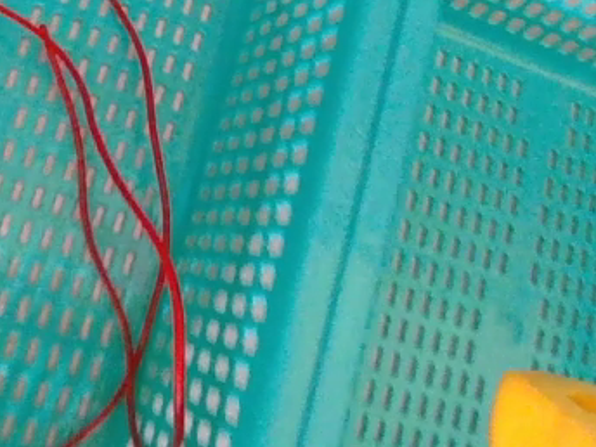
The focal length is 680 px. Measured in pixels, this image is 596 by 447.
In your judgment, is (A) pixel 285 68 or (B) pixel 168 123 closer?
(A) pixel 285 68

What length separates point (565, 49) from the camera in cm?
35.8

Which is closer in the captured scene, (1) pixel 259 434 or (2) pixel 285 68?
(1) pixel 259 434

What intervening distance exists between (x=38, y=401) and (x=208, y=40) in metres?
0.173

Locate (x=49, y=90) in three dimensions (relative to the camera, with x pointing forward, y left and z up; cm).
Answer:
(28.0, 10.7, 5.7)

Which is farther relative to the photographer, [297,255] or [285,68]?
[285,68]

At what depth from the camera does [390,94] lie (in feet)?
0.723

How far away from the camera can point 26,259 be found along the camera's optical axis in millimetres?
274

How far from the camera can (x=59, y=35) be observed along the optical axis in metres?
0.283

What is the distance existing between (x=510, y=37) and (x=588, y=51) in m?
0.040

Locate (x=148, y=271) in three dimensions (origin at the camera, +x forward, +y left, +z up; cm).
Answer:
(29.0, 6.5, -2.0)

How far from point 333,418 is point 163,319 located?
0.104m

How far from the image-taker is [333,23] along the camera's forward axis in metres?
0.237

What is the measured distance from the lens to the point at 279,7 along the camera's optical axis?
0.279 m

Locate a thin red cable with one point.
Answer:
[94,243]

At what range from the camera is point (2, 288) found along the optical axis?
0.270 meters

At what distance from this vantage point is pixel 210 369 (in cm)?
23.3

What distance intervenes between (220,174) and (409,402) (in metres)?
0.138
